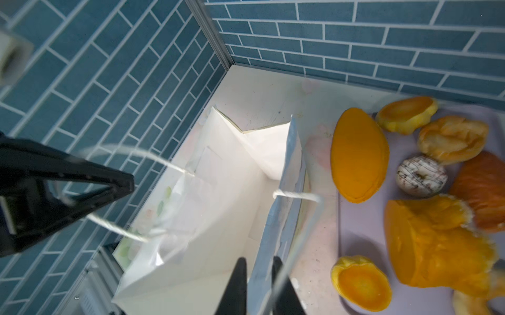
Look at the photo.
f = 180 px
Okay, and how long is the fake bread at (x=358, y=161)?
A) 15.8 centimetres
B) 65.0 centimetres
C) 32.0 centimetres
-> A)
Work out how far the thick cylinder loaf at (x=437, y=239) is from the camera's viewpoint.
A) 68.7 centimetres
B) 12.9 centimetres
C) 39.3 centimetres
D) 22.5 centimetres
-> D)
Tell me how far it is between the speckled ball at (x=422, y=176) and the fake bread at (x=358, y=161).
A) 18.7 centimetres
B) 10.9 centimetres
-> B)
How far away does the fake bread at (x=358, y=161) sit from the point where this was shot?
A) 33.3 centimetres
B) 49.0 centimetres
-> A)
